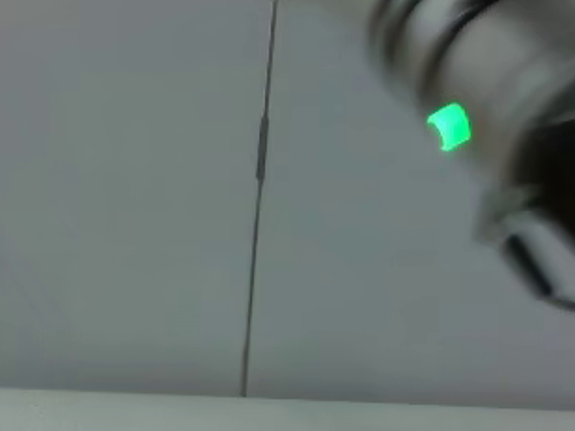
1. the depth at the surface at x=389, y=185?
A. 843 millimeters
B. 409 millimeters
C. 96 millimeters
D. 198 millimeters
A
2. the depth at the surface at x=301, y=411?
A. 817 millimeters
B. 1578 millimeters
A
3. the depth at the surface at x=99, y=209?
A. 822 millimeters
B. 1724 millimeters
A
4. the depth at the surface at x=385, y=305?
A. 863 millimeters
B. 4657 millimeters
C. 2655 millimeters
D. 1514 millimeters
A
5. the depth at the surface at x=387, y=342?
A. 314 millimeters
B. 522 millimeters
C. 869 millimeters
C
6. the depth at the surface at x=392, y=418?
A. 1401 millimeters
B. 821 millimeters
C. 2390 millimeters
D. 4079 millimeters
B
